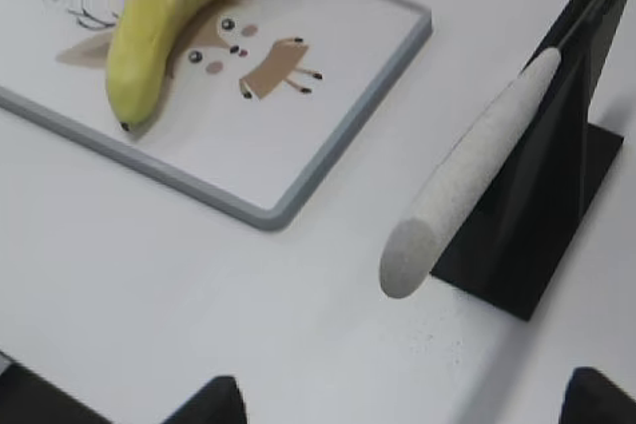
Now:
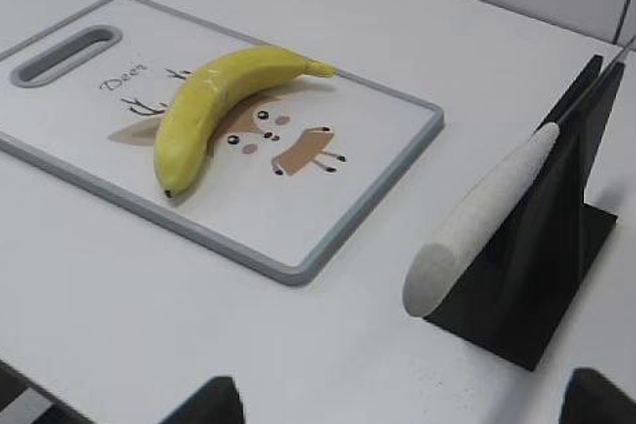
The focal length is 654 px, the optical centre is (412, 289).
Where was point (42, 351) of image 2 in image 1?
[1, 312]
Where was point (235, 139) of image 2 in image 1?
[198, 56]
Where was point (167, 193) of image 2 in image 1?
[124, 126]
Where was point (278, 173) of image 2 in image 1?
[247, 96]
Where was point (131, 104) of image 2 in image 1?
[79, 17]
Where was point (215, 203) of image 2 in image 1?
[179, 136]
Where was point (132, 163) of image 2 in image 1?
[84, 90]
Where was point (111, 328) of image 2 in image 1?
[74, 284]
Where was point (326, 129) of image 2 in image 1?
[299, 39]
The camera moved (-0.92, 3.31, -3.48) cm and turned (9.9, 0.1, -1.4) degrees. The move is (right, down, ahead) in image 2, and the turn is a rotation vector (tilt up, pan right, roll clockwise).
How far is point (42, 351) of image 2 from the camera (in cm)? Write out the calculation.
In image 1: (1, 312)
Lens distortion: small
Corrected for the turn = (1, 312) rotated by (-9.9, -0.1, 1.4) degrees = (-11, 417)
Disparity in y = 417 - 351 = 66 px
Pixels from centre = 417 - 289 = 128 px
Depth = (focal length * move down - pixels from centre * move ahead) / disparity = (654 * 3.31 - 128 * (-3.48)) / 66 = (2164.74 - (-445.44)) / 66 = 2610.18 / 66 = 39.5 cm
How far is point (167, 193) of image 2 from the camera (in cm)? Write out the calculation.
In image 1: (124, 126)
Lens distortion: small
Corrected for the turn = (124, 126) rotated by (-9.9, -0.1, 1.4) degrees = (133, 235)
Disparity in y = 235 - 193 = 42 px
Pixels from centre = 235 - 289 = -54 px
Depth = (focal length * move down - pixels from centre * move ahead) / disparity = (654 * 3.31 - (-54) * (-3.48)) / 42 = (2164.74 - 187.92) / 42 = 1976.82 / 42 = 47.1 cm
